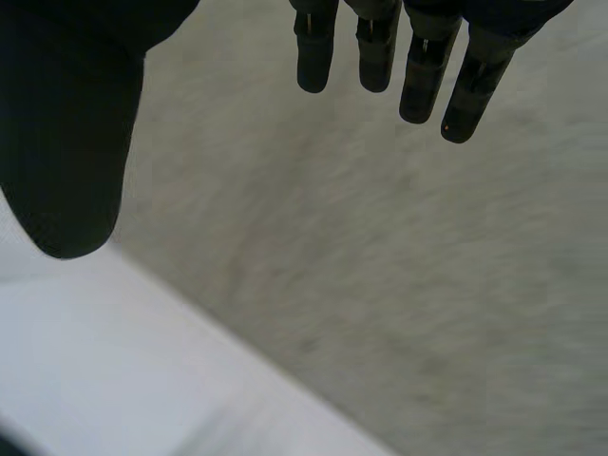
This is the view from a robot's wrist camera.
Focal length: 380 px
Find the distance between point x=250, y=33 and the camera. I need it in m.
0.676 m
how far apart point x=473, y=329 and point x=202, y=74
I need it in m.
0.648 m
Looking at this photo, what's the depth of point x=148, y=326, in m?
0.581 m
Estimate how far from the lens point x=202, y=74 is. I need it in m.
0.699 m
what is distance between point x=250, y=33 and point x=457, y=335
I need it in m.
0.630 m
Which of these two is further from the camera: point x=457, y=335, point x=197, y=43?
point x=197, y=43
